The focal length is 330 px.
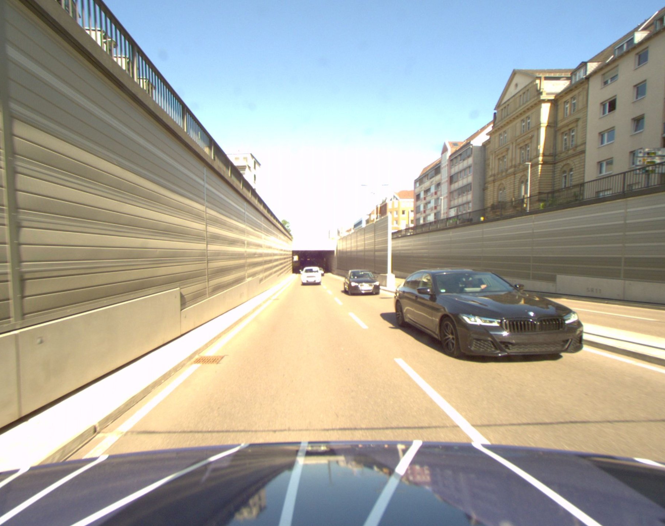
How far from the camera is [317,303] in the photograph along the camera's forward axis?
609 inches

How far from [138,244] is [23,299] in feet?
7.68

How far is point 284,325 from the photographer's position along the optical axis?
987 cm

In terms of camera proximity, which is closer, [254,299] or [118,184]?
[118,184]

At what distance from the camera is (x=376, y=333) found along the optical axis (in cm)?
844

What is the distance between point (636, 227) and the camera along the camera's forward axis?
1553 cm

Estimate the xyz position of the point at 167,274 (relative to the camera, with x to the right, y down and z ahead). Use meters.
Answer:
(-3.26, 0.24, 6.29)

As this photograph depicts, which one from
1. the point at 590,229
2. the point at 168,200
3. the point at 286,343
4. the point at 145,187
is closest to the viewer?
the point at 145,187

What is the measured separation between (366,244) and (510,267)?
12.4m

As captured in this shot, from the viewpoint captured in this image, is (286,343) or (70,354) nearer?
(70,354)

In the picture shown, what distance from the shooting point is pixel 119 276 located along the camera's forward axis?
4688 millimetres

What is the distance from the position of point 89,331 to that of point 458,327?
558cm

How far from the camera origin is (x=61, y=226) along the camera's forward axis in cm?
352

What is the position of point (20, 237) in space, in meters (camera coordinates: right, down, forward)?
(-3.02, -0.24, 2.99)

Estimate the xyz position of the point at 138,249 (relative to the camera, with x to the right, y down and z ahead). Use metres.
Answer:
(-3.20, -0.22, 5.24)

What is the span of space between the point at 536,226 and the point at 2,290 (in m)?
24.6

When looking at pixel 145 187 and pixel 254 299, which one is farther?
pixel 254 299

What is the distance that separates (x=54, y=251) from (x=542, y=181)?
47715 mm

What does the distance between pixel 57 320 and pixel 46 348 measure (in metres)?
0.33

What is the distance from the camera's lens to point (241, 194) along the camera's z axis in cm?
1338

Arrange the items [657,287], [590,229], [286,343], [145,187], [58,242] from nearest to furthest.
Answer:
[58,242] < [145,187] < [286,343] < [657,287] < [590,229]

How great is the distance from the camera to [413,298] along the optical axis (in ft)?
25.4

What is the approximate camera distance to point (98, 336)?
4.05 meters
